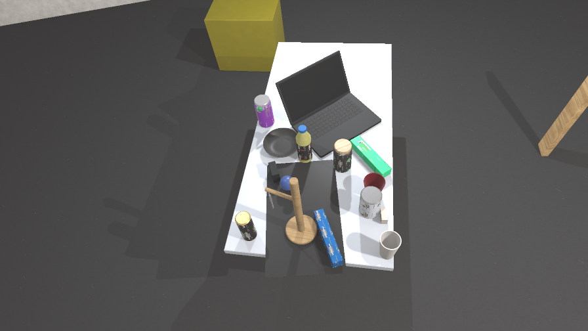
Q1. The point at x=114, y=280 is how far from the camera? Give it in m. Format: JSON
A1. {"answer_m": 1.91}

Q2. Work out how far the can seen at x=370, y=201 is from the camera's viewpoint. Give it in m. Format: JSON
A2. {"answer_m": 1.24}

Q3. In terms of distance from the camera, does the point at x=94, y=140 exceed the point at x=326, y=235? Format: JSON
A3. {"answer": true}

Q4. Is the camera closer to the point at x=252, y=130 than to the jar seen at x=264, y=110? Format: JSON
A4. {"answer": false}

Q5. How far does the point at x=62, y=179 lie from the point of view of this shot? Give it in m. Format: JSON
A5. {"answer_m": 2.33}

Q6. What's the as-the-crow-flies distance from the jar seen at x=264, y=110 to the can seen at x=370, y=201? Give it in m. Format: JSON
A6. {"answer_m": 0.59}

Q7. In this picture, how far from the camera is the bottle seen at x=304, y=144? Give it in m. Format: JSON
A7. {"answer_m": 1.39}

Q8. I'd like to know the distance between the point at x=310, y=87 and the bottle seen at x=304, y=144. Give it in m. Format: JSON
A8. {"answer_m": 0.31}

